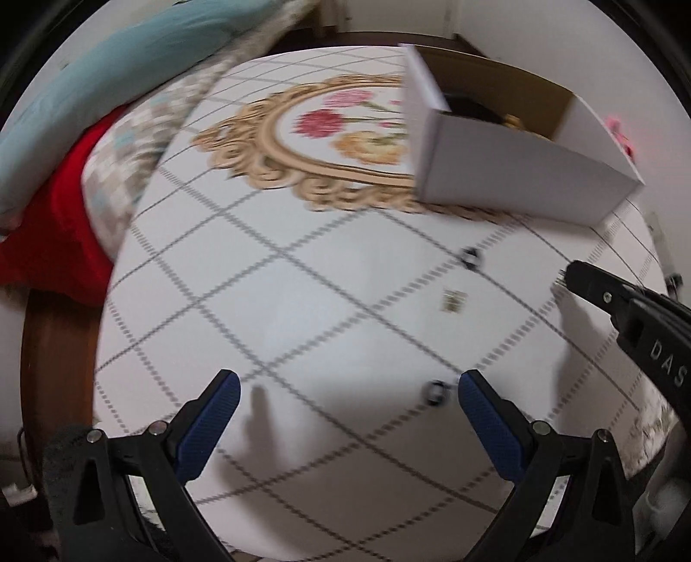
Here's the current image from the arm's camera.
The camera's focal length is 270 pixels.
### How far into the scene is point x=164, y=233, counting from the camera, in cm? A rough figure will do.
Estimated at 17 cm.

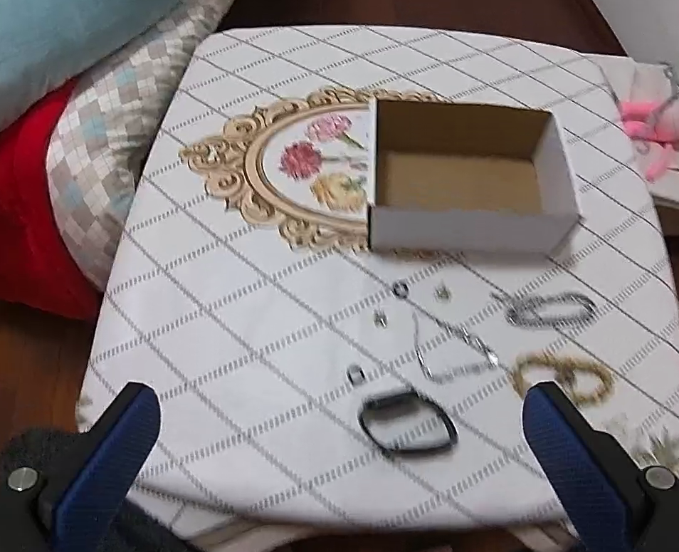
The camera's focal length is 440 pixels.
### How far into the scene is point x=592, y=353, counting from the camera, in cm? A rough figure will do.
Estimated at 34 cm.

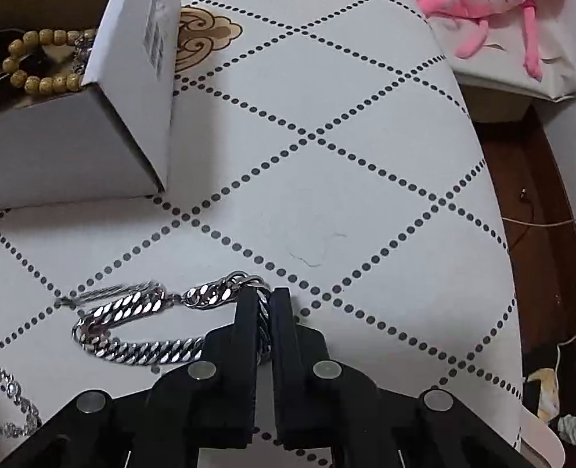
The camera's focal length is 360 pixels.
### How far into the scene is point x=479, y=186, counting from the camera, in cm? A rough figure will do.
Estimated at 15 cm.

